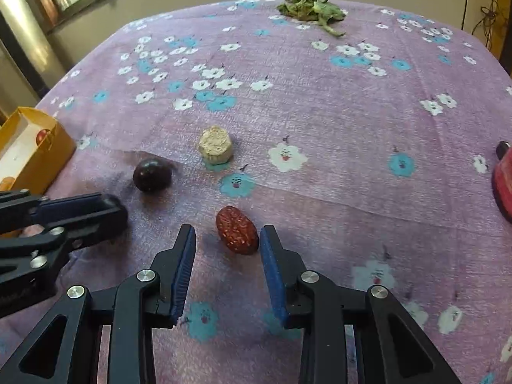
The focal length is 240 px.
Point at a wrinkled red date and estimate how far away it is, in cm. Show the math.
Location: (236, 230)
Edges: (221, 209), (253, 253)
Size in the image = sqrt((253 - 221)^2 + (253 - 209)^2) = 54 px
True size: about 3.1 cm
Distance = focal length * true size / size in the image = 240 * 3.1 / 54 = 13.8 cm
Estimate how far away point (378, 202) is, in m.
0.124
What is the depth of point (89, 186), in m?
0.186
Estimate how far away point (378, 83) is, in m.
0.184
